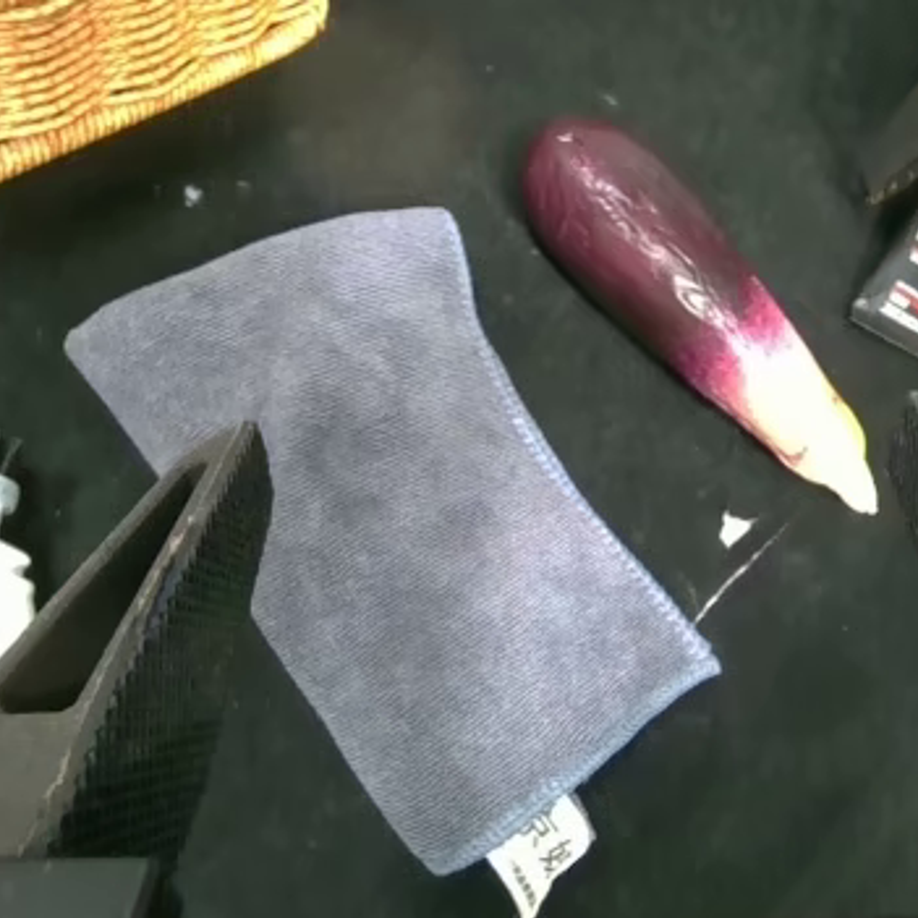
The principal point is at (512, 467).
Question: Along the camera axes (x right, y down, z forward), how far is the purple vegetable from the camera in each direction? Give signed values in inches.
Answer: (1.5, -2.9, 10.5)

